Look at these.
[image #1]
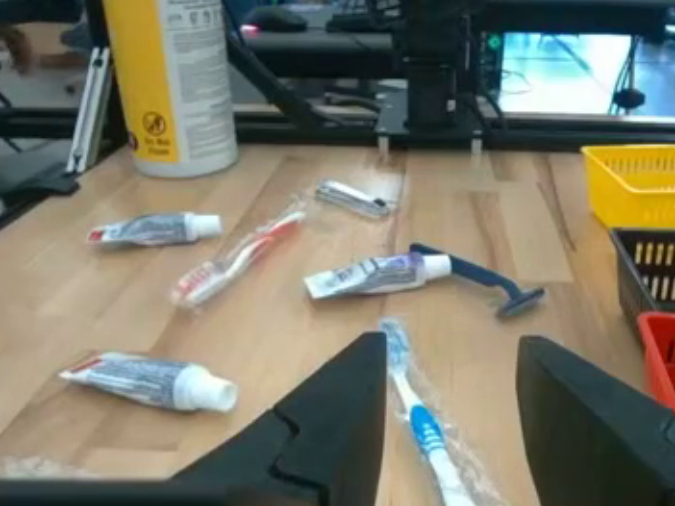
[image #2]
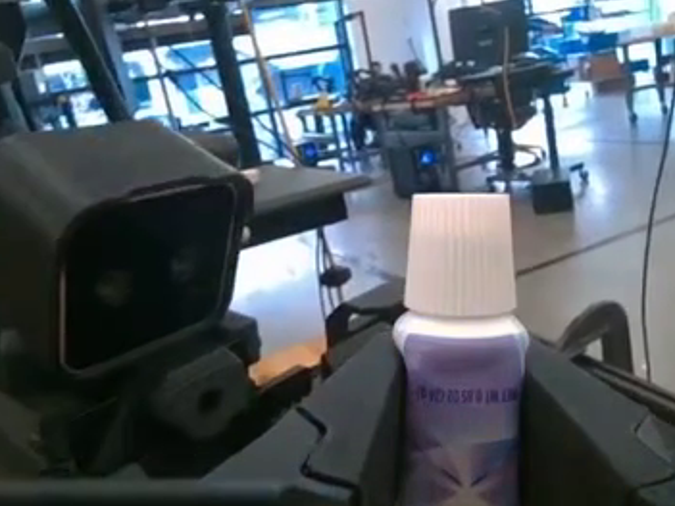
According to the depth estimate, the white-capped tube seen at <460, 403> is nine centimetres from the camera.
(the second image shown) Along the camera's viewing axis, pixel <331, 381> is eight centimetres out.
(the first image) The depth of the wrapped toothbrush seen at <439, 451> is twenty-nine centimetres.
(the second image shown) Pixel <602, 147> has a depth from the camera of four hundred ninety-nine centimetres.
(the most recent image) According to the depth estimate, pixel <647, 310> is two hundred forty-two centimetres from the camera.
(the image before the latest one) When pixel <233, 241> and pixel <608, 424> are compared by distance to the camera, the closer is pixel <608, 424>.
